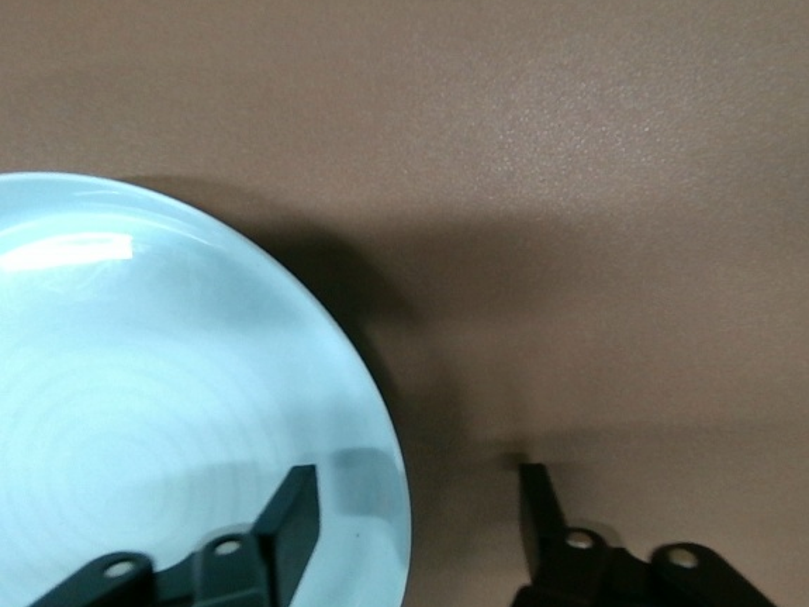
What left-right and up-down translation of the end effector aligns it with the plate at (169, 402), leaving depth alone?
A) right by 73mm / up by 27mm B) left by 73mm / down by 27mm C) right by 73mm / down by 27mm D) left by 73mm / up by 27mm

D)

